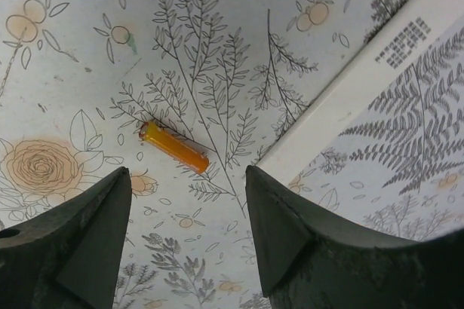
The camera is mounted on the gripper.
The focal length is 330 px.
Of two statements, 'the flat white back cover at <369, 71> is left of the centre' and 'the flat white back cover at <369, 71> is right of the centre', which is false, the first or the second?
the first

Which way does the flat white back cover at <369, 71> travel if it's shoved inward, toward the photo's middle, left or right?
left

